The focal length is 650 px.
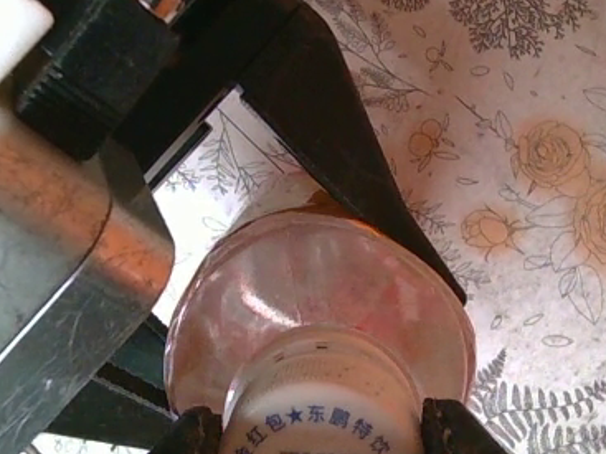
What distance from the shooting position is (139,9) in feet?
0.20

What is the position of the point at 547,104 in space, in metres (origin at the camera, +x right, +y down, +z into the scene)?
(0.098, -0.049, 0.257)

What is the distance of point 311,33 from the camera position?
11.7cm

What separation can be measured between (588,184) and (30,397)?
0.24m

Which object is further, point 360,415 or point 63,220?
point 360,415

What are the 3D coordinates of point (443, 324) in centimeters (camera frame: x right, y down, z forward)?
(2.8, 1.9, 12.8)

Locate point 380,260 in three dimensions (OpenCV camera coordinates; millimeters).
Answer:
(15, 6, 126)

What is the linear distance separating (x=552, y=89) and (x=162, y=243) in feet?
0.75

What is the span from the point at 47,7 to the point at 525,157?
0.23 meters

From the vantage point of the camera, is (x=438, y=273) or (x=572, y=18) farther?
(x=572, y=18)

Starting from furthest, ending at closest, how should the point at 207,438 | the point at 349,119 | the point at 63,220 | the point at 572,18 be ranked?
the point at 572,18
the point at 349,119
the point at 207,438
the point at 63,220

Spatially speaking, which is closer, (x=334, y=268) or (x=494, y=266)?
(x=334, y=268)

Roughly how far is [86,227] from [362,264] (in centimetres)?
7.3

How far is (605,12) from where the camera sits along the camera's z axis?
0.826 ft

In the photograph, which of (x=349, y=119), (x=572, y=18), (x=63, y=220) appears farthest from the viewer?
(x=572, y=18)

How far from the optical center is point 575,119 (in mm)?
257

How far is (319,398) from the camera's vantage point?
87 millimetres

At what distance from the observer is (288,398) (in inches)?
3.45

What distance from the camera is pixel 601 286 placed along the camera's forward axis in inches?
10.35

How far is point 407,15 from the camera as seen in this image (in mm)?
259

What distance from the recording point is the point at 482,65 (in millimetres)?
258

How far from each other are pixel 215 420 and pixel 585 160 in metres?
0.22
